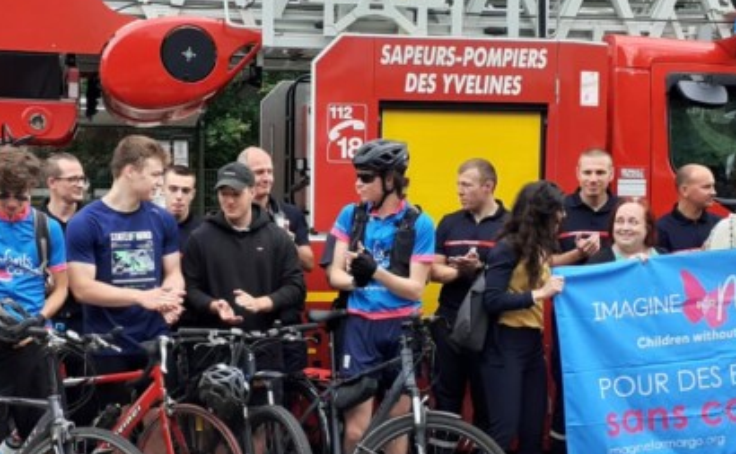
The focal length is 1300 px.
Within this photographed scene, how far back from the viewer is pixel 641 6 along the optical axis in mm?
9984

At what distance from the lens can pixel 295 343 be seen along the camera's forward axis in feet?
21.9

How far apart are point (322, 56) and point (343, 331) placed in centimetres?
174

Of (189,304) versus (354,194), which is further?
(354,194)

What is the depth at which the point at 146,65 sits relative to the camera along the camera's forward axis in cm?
783

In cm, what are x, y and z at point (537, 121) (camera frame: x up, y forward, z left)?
(64, 790, -102)

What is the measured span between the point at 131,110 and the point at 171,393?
2.77 metres

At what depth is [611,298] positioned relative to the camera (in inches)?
272

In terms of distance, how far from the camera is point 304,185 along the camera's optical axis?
27.1 ft

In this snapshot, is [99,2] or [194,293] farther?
[99,2]

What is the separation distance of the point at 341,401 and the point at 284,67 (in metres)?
3.46

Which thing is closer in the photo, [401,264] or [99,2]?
[401,264]

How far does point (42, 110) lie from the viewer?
310 inches

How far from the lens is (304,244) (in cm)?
748

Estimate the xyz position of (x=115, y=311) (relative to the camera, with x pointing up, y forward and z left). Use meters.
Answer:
(-0.41, 6.29, 1.23)

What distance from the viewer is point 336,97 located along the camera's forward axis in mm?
7570

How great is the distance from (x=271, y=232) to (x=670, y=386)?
7.50ft

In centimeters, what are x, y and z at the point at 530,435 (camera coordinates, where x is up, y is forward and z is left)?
(-108, 672, -84)

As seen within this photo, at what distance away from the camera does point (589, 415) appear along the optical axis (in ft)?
22.2

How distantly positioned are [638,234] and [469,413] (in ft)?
4.65

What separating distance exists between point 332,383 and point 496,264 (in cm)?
106
